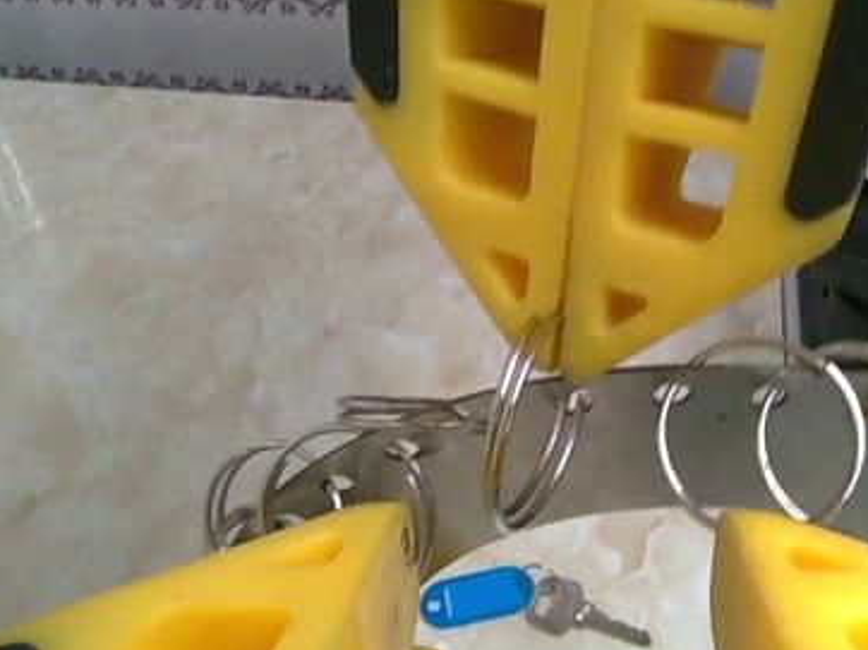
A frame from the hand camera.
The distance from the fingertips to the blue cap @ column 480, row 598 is 0.34 meters.
